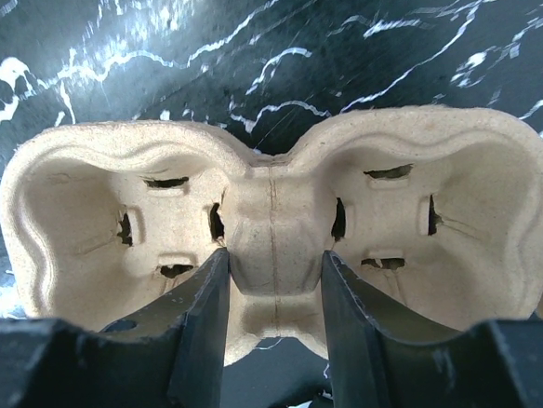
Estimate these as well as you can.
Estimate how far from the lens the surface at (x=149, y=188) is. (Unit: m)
Around 0.173m.
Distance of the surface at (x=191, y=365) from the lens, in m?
0.074m, roughly.
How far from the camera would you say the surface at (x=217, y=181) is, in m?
That's 0.171m.
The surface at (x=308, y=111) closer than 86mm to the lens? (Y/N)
N
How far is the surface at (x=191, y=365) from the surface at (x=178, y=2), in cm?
Somewhere around 18.7cm.
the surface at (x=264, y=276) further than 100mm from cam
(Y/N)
Y
